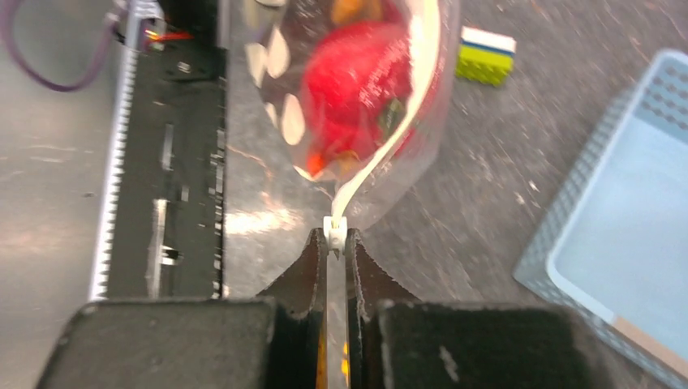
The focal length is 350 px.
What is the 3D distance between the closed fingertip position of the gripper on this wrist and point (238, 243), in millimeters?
251

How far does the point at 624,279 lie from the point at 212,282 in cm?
43.1

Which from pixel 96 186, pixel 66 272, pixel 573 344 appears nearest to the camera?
pixel 573 344

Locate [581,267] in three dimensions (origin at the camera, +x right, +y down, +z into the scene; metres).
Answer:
(0.254, 0.077, 0.369)

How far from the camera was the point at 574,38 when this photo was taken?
473 millimetres

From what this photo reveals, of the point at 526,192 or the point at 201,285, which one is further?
the point at 526,192

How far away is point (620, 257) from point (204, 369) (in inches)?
18.34

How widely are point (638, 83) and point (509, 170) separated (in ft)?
0.487

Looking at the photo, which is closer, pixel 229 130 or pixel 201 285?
pixel 201 285

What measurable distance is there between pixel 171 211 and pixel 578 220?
0.449m

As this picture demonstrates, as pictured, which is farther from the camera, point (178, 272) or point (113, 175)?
point (113, 175)

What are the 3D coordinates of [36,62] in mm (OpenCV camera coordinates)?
(-385, -168, 439)

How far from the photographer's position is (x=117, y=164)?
39.6cm

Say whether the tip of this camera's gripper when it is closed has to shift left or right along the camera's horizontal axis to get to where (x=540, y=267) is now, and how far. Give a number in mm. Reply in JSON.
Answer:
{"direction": "right", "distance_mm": 176}

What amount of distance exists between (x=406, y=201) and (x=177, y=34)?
35.9 cm

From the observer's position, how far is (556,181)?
403 mm

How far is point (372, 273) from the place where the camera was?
0.094m

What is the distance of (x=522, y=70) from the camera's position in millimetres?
454

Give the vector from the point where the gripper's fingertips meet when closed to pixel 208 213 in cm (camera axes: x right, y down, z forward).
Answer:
(-14.5, 0.3, 23.2)

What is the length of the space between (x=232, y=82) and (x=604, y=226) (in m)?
0.466

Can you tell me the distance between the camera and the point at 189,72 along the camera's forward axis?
1.410 feet

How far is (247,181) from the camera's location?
396mm

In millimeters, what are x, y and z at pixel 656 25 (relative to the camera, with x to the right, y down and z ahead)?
(435, -236, 482)

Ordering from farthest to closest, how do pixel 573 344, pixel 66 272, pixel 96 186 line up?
pixel 96 186 > pixel 66 272 > pixel 573 344

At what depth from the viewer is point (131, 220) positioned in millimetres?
375

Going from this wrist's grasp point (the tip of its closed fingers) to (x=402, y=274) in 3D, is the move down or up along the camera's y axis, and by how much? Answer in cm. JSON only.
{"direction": "down", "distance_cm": 6.5}

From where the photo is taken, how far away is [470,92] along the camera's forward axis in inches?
17.34
